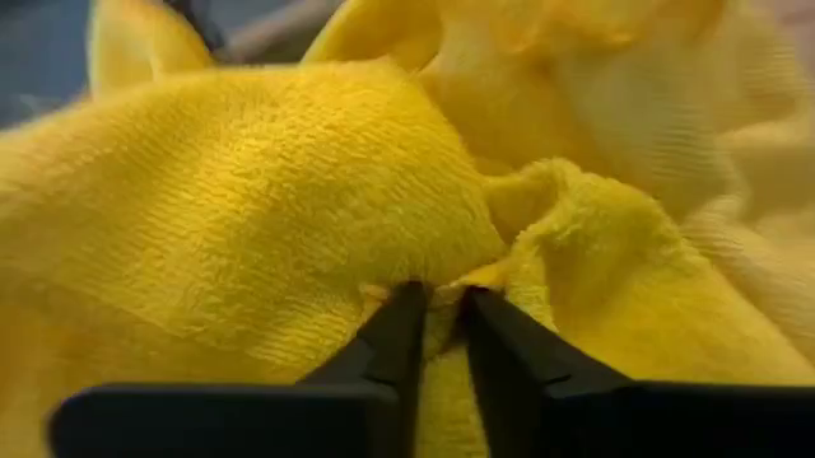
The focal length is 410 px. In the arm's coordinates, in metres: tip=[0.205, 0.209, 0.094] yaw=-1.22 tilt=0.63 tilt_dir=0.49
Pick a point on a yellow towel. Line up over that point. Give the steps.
Yellow towel: at (445, 283)
Where the gripper would land: (448, 304)
Offset right in the image ~ -0.001 m
Offset up in the image ~ 0.004 m
Image right, in the arm's axes = (cos(yaw), sin(yaw)) = (cos(-1.22), sin(-1.22)) = (0.344, -0.939)
Image up, in the arm's axes = (-sin(yaw), cos(yaw)) = (0.939, 0.344)
Move = offset right * image right + offset up * image up = -0.001 * (0.344, -0.939) + 0.004 * (0.939, 0.344) = (0.003, 0.002) m
Goal = tip + move = (0.205, 0.209) + (0.003, 0.002) = (0.208, 0.211) m
Distance to move = sqrt(0.003**2 + 0.002**2) = 0.004 m
Lined up to begin with (within 0.02 m)? 0.004 < 0.02, so yes
